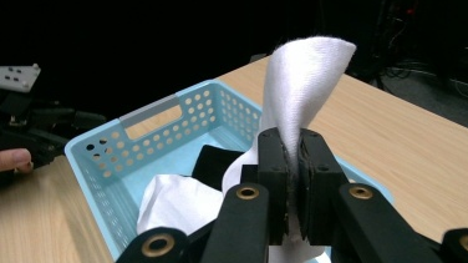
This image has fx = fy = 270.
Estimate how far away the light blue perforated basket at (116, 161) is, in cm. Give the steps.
Physical size ~ 21.9 cm
Opposite edges: (89, 204), (228, 87)
Size in pixels = sqrt((228 - 89)**2 + (204 - 87)**2) = 182 px
Distance = focal length * physical size / size in pixels = 270 * 21.9 / 182 = 32.5 cm
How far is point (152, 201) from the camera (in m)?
0.305
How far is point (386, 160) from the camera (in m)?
0.381
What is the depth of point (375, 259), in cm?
5.0
